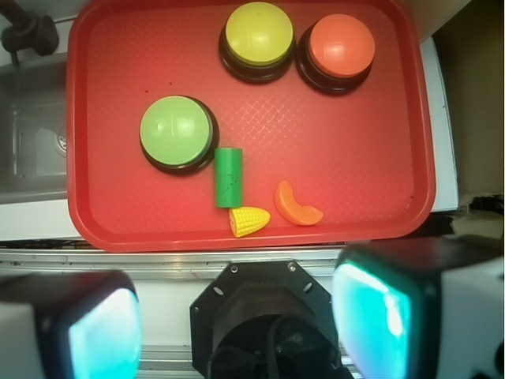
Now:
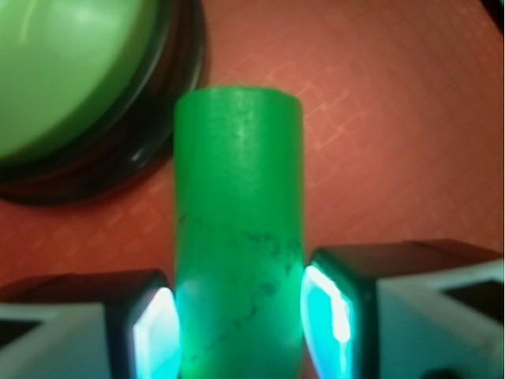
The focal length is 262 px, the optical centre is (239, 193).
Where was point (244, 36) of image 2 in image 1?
[224, 118]
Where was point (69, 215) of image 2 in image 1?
[191, 175]
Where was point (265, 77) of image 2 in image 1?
[232, 128]
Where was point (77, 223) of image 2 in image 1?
[193, 176]
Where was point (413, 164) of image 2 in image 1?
[275, 142]
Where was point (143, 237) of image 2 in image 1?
[210, 176]
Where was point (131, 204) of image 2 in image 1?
[206, 169]
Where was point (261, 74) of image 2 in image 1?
[231, 128]
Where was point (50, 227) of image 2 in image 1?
[186, 179]
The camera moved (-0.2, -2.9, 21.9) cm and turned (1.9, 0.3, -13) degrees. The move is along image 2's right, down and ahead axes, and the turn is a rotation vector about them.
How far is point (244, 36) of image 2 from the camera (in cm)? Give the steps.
Match in image 1: (224, 118)
Lens distortion: small
Corrected for the turn = (224, 118) rotated by (-1.9, -0.3, 13) degrees = (239, 126)
Parallax in y = 126 - 36 = 90 px
Pixels from centre = 126 - 193 = -67 px
Depth = (focal length × move down - pixels from centre × move ahead) / parallax = (262 × (-2.9) - (-67) × 21.9) / 90 = (-759.8 - (-1467.3)) / 90 = 707.5 / 90 = 7.9 cm
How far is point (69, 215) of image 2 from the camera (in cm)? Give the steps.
Match in image 1: (191, 175)
Lens distortion: too large to triangulate
Estimated depth ≈ 7.2 cm
